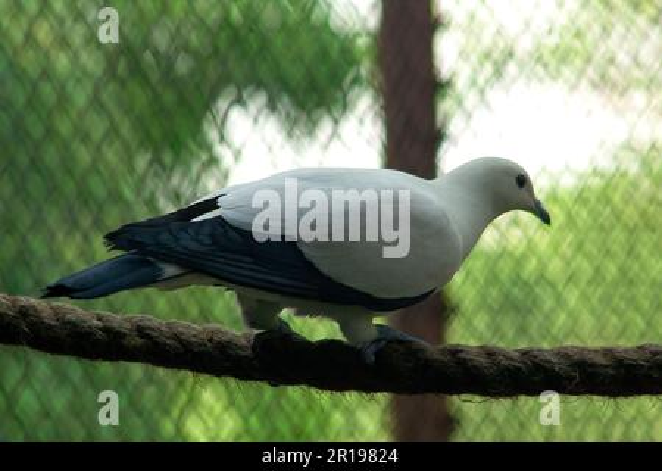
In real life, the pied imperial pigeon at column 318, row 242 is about 0.38 meters long.
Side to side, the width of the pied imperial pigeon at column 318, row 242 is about 0.15 meters.
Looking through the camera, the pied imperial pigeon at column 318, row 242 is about 1.23 meters away.
